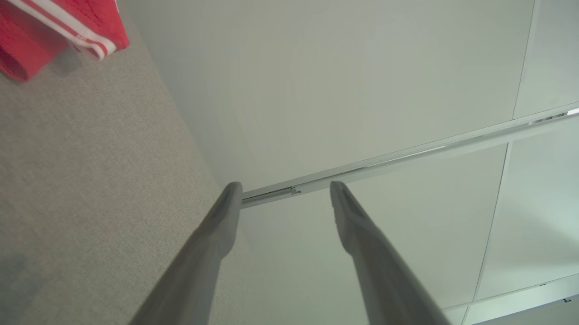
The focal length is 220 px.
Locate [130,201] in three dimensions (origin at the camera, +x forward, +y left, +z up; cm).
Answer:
(19.8, 14.5, -2.7)

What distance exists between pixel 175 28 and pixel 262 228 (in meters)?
0.667

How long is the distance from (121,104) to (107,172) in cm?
8.0

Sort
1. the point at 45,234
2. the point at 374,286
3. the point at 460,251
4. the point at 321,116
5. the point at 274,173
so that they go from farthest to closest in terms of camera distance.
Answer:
the point at 460,251 → the point at 274,173 → the point at 321,116 → the point at 45,234 → the point at 374,286

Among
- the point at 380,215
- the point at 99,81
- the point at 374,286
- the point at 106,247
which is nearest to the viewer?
the point at 374,286

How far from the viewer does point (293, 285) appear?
3.304 ft

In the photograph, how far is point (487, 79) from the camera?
0.619 meters

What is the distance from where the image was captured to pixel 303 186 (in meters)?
0.768

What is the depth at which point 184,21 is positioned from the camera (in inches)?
19.46

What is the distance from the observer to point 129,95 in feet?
0.771

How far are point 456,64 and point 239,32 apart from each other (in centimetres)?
58.6

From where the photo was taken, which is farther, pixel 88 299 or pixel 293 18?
pixel 293 18

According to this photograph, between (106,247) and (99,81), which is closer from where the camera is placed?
(106,247)

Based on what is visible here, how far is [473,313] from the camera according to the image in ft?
3.945

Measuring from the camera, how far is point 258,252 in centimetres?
89.6

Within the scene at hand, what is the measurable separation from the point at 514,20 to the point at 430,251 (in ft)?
2.733

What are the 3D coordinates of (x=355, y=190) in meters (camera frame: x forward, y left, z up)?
(0.770, -0.230, -0.065)

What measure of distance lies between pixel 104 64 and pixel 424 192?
901 mm

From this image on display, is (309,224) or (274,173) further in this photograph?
(309,224)

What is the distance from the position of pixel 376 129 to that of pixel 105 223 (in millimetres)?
678

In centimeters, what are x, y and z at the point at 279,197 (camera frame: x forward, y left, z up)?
(77.9, 3.4, -8.8)

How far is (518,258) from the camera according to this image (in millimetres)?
998

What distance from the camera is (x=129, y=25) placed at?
276mm
